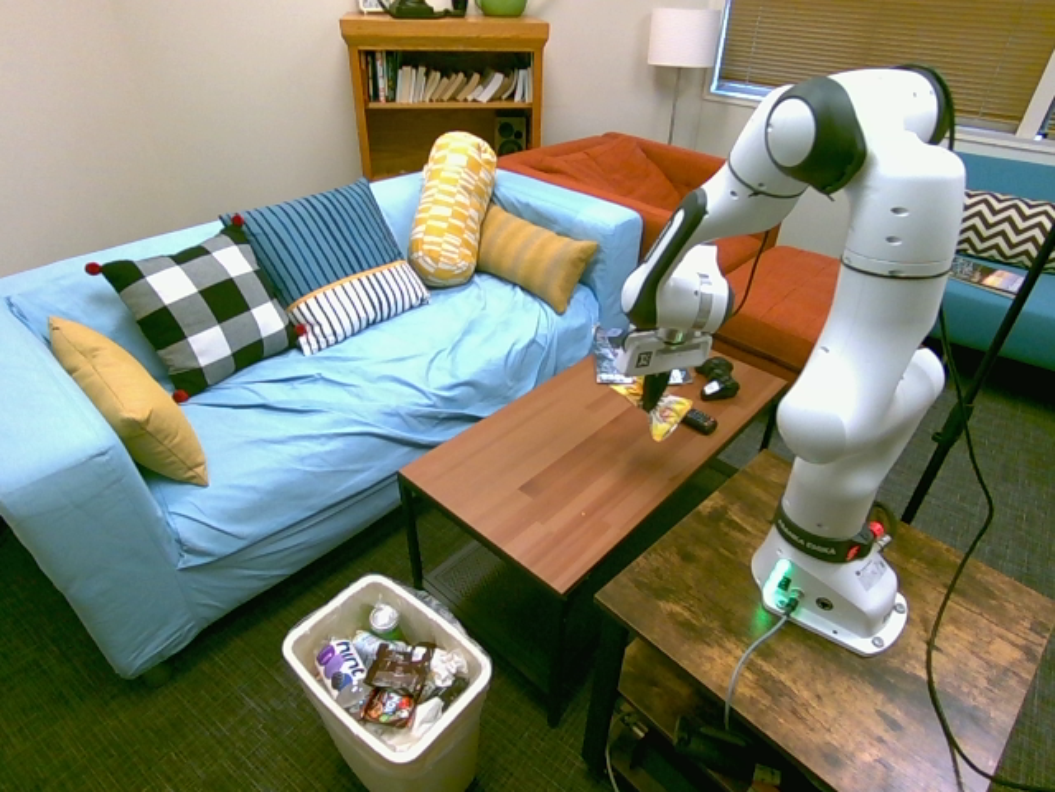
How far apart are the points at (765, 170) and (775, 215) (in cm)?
7.5
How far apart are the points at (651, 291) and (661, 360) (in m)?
0.234
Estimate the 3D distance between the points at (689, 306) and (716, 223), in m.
0.164
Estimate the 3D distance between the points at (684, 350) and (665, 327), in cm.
18.6
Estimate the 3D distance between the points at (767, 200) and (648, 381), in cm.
46.6
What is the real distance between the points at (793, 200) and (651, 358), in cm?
40.6
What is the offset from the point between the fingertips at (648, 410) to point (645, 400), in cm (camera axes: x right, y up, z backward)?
-0.9, 2.0, 1.5
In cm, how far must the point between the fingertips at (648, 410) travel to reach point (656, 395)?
4.2
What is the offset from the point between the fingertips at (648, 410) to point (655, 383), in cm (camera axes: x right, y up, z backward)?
0.4, 5.1, 4.8
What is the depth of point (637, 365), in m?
1.181
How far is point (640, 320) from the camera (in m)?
1.033
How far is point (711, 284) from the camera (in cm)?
103.4
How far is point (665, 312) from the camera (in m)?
1.025
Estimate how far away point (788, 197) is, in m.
0.840
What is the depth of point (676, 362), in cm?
122.8
